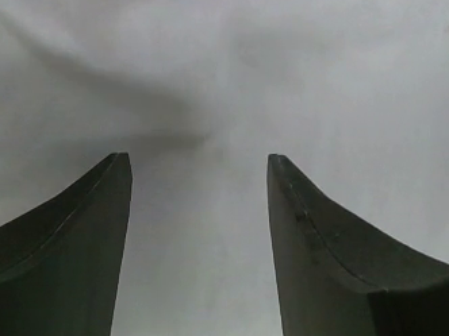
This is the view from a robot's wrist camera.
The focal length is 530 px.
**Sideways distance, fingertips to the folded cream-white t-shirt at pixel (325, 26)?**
right by 0.038 meters

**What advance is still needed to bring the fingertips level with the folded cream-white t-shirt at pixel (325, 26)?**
roughly 0.038 meters

